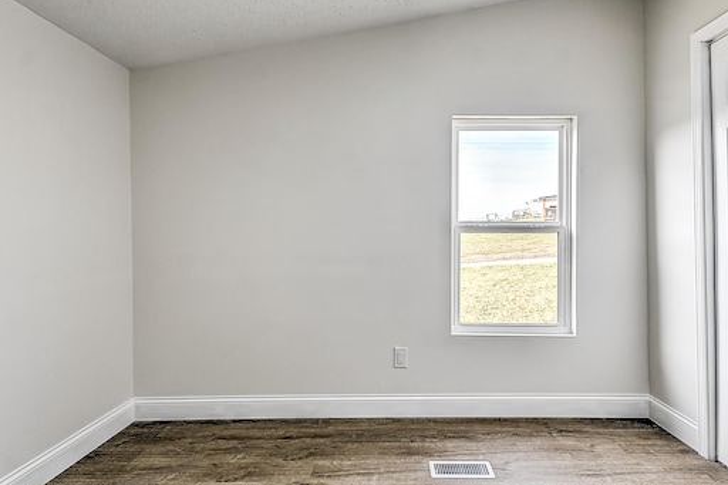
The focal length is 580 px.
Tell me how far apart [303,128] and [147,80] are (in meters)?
1.01

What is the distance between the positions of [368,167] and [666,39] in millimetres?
1887

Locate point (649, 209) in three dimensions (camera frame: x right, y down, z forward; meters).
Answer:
(1.76, -0.20, 3.50)

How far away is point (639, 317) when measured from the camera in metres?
3.55

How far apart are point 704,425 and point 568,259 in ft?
3.88

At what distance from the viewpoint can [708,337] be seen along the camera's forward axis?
2.92 m

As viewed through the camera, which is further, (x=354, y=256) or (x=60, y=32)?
(x=354, y=256)

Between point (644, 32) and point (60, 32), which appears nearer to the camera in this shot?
point (60, 32)

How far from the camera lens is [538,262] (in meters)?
3.66

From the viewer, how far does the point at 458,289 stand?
12.0 feet

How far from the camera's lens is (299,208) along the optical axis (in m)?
3.64

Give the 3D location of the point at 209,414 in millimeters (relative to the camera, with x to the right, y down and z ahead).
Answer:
(-957, 1069, 3671)

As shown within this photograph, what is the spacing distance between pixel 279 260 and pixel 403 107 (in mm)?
1235

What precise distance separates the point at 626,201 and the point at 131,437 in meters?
3.26

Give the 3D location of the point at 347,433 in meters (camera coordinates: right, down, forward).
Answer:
(-0.09, 1.10, 3.37)

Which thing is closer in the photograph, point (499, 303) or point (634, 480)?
point (634, 480)

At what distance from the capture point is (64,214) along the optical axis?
2954mm

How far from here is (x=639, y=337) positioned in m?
3.56

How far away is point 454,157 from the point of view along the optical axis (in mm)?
3625

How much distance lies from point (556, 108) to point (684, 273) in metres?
1.23

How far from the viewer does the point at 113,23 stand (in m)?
2.91
